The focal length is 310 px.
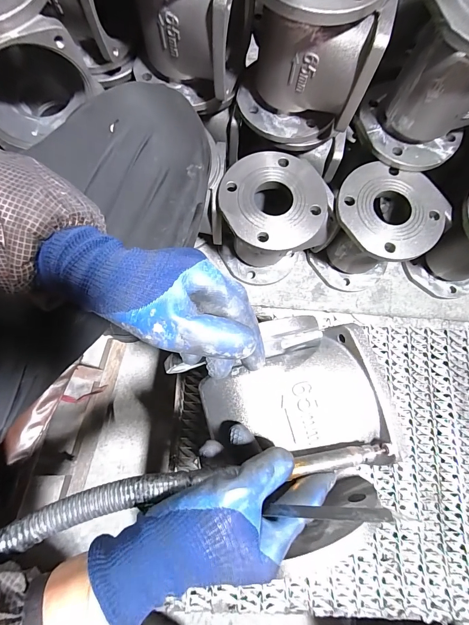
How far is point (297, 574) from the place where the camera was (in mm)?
395

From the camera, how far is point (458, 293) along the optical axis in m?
0.678

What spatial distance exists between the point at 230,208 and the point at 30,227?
0.357 m

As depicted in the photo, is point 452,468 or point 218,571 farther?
point 452,468

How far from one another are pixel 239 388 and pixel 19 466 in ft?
0.965

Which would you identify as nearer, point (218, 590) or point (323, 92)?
point (218, 590)

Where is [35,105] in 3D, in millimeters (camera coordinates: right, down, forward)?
(-328, -342, 503)

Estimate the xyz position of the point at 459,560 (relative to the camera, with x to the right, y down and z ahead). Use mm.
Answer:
(293, 323, 404)

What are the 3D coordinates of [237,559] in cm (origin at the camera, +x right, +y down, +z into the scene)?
(0.2, 15.5, 19.3)

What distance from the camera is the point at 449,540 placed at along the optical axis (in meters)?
0.410

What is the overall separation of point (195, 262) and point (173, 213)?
0.113m

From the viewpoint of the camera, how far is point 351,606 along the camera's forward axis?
1.262ft

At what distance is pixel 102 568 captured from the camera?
0.186m

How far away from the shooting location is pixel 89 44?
1.671 feet

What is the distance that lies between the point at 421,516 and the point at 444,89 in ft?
1.890

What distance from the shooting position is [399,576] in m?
0.397

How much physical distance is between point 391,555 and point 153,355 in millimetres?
500

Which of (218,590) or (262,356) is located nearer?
(262,356)

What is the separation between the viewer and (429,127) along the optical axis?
1.574ft

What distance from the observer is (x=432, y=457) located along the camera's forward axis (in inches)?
17.01

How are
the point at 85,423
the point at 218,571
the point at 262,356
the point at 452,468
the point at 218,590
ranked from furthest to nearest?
the point at 85,423 → the point at 452,468 → the point at 218,590 → the point at 262,356 → the point at 218,571

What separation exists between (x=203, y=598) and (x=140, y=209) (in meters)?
0.456

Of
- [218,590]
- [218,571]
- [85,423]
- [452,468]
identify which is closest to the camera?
[218,571]
